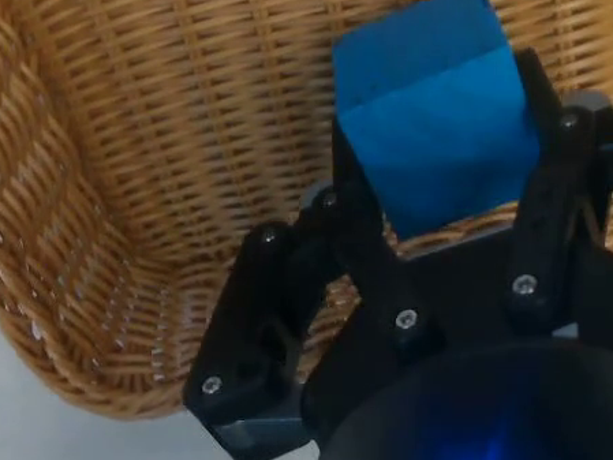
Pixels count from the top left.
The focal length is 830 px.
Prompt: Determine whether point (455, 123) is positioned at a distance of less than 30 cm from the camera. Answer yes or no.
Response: Yes

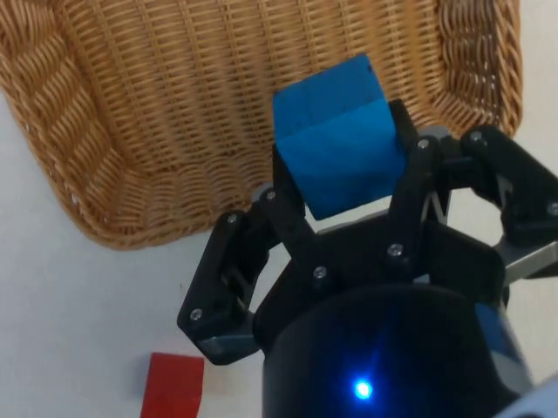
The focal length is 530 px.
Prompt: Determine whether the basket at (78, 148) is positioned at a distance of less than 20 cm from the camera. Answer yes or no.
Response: No

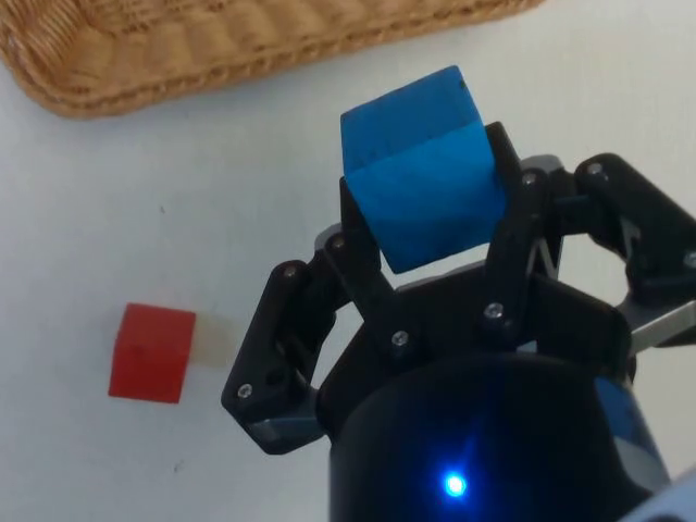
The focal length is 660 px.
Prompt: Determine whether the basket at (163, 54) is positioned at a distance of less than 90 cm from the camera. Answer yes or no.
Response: Yes

